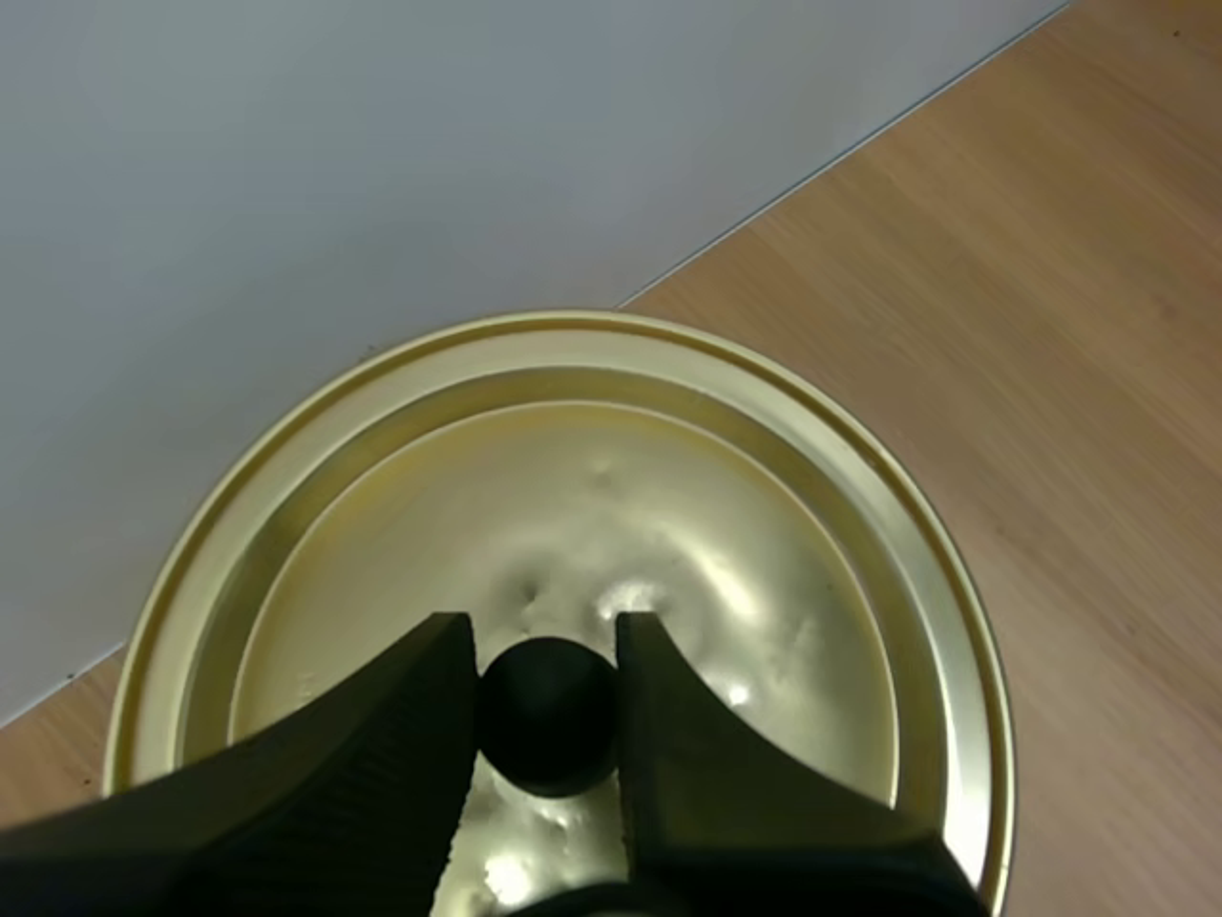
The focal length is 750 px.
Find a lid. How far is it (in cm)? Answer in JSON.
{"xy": [545, 472], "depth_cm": 15.6}
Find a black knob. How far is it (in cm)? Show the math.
Pixel: (545, 702)
Opposite edges: (546, 639), (546, 795)
Apparent span = 795 - 639 = 156 px
Real span ≈ 2.5 cm
Distance from the camera = focal length × real span / apparent span = 750 × 2.5 / 156 = 12.0 cm
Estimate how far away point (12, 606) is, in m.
0.215
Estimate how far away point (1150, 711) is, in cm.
29.9
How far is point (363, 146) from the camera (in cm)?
16.8
